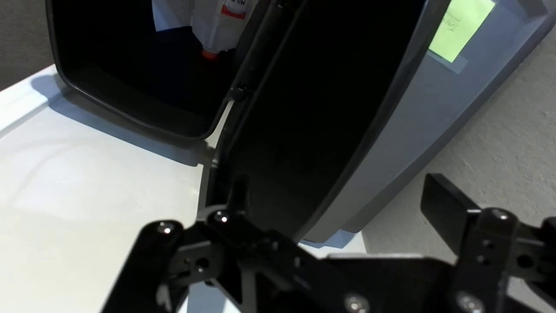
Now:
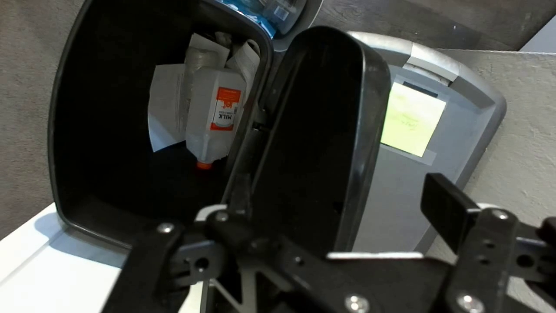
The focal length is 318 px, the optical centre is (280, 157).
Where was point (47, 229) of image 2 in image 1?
[46, 90]
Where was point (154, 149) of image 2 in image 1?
[157, 29]
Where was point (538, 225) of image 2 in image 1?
[551, 145]
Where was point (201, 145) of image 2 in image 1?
[209, 31]
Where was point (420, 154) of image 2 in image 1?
[451, 60]
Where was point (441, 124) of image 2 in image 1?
[482, 28]
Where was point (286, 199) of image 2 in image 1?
[308, 81]
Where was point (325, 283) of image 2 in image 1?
on the gripper
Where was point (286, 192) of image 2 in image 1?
[308, 74]
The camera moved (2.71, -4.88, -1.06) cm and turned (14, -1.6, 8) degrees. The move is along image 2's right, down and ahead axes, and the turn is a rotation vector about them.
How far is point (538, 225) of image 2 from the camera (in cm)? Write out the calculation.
Same point in image 1: (551, 145)
Lens distortion: small
Without the rotation = (551, 145) rotated by (-14, 1.6, -8) degrees = (569, 184)
Parallax in y = 184 - 225 = -41 px
Pixels from centre = 184 - 157 = 27 px
Depth = (focal length * move down - pixels from centre * move ahead) / parallax = (318 * (-4.88) - 27 * (-1.06)) / (-41) = (-1551.84 - (-28.62)) / (-41) = -1523.22 / (-41) = 37.2 cm
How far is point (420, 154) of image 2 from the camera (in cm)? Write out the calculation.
Same point in image 1: (451, 60)
Lens distortion: small
Without the rotation = (451, 60) rotated by (-14, 1.6, -8) degrees = (444, 117)
Parallax in y = 117 - 154 = -37 px
Pixels from centre = 117 - 157 = -40 px
Depth = (focal length * move down - pixels from centre * move ahead) / parallax = (318 * (-4.88) - (-40) * (-1.06)) / (-37) = (-1551.84 - 42.4) / (-37) = -1594.24 / (-37) = 43.1 cm
